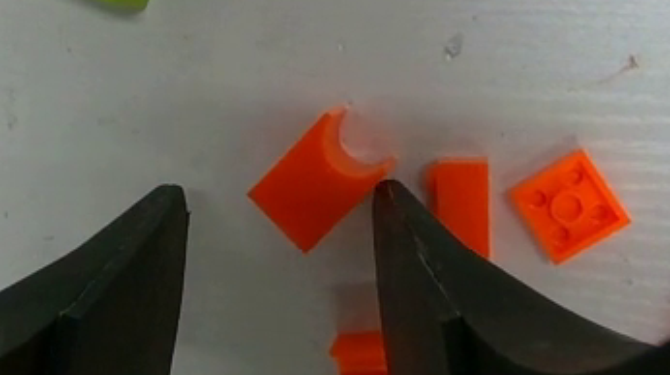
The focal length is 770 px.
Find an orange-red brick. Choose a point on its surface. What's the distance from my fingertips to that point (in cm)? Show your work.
Where the fingertips would meet: pixel (278, 199), depth ≈ 14.9 cm
Orange-red brick: pixel (320, 178), depth ≈ 14.1 cm
Ahead = object depth - fingertip depth = 14.1 - 14.9 = -0.8 cm
Right of the fingertips ≈ 0.8 cm
Down from the fingertips ≈ -0.5 cm
Straight-line distance = √(ahead² + right² + down²) = √((-0.8)² + 0.8² + (-0.5)²) = 1.2 cm
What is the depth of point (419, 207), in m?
0.123
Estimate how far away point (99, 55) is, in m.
0.166
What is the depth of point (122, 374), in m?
0.091
